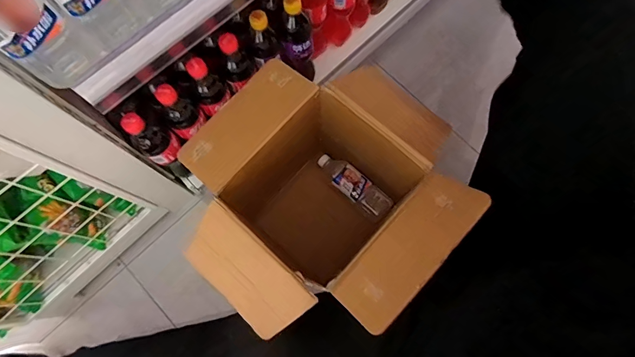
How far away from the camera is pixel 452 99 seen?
1029 mm

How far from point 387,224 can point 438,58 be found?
2.115 ft

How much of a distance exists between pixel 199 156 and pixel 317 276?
455 millimetres

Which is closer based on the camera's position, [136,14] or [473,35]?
[136,14]

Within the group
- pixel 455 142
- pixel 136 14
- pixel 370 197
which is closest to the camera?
pixel 136 14

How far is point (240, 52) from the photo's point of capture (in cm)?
67.3

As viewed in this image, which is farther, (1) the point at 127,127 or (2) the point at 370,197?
(2) the point at 370,197

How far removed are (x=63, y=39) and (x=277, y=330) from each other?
1.518 ft

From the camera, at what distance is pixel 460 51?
1.005 meters

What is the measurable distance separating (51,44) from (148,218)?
58.0 centimetres

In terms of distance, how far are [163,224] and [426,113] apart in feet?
2.182

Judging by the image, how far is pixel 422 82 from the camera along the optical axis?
104.0 centimetres

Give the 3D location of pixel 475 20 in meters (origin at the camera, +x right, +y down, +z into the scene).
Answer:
(0.409, -0.410, 0.968)

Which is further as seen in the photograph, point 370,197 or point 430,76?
point 430,76

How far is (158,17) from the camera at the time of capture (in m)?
0.437

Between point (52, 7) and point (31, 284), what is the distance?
587 millimetres

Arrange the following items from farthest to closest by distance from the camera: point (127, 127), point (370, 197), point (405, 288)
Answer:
point (370, 197) > point (127, 127) > point (405, 288)

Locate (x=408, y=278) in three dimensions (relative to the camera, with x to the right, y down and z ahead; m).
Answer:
(0.120, 0.132, 0.491)

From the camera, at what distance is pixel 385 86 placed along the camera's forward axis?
67.5 centimetres

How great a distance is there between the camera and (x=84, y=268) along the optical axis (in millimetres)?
794

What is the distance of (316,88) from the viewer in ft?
2.089

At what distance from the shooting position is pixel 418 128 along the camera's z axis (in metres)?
0.630

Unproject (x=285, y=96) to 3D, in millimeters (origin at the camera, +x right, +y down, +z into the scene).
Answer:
(-56, -142, 645)
